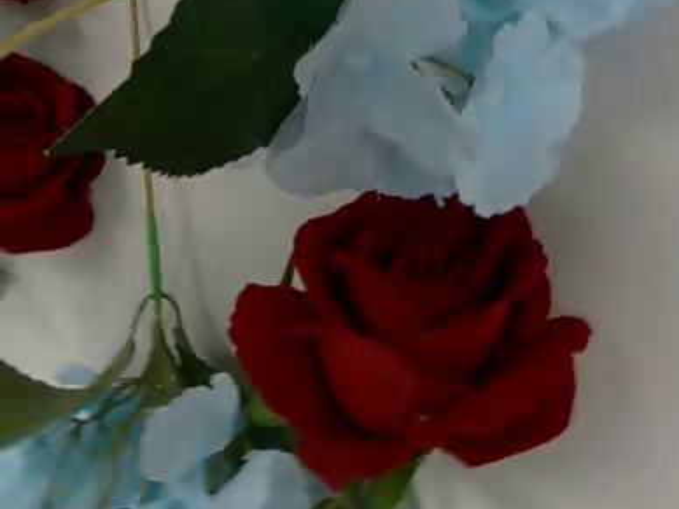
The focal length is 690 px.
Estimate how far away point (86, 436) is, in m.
0.277
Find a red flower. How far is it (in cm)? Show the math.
Pixel: (35, 202)
Endpoints: (52, 70), (52, 249)
Apparent size = 249 − 70 = 179 px
Physical size ≈ 8.2 cm
Depth = focal length × physical size ÷ apparent size = 690 × 8.2 ÷ 179 = 31.6 cm
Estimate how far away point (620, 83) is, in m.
0.188
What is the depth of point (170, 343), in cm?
32.5
